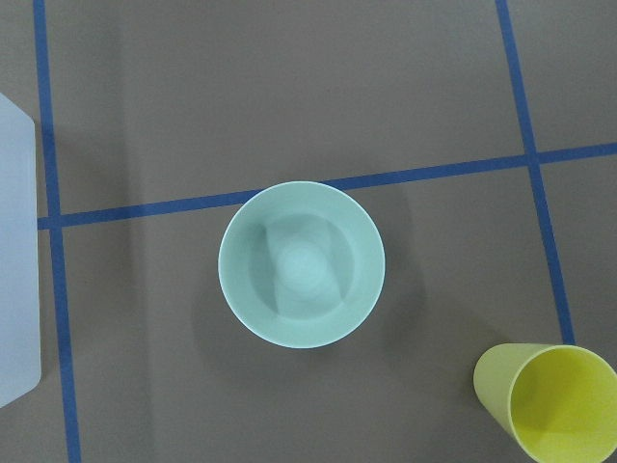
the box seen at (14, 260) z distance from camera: 322mm
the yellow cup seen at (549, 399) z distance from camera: 333mm
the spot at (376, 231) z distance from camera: 318mm
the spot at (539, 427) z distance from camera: 324mm
